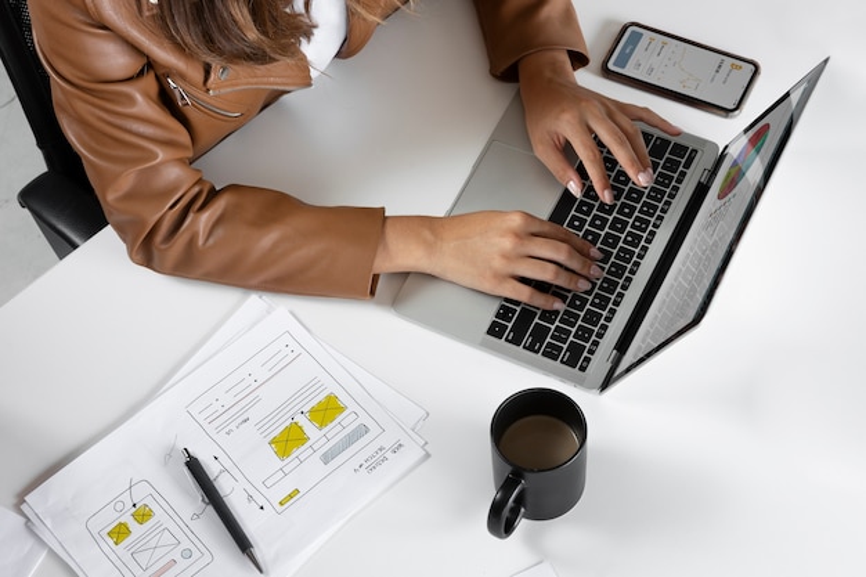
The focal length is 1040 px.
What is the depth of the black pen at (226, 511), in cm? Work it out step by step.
Edges: (183, 449), (261, 572)
Physical size across the line of sight ≈ 13.6 cm
Size in pixels = √((261 - 183)² + (572 - 449)²) = 146 px
Distance from the camera = focal length × physical size / size in pixels = 1040 × 13.6 / 146 = 96.9 cm
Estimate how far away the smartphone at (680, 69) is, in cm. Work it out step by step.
Edges: (610, 46), (750, 92)
Physical size across the line of sight ≈ 17.1 cm
Size in pixels = √((750 - 610)² + (92 - 46)²) = 147 px
Distance from the camera = focal length × physical size / size in pixels = 1040 × 17.1 / 147 = 121.0 cm
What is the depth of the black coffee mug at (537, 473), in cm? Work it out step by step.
Edges: (514, 393), (509, 537)
Physical size across the line of sight ≈ 12.8 cm
Size in pixels = √((514 - 509)² + (537 - 393)²) = 144 px
Distance from the camera = focal length × physical size / size in pixels = 1040 × 12.8 / 144 = 92.4 cm
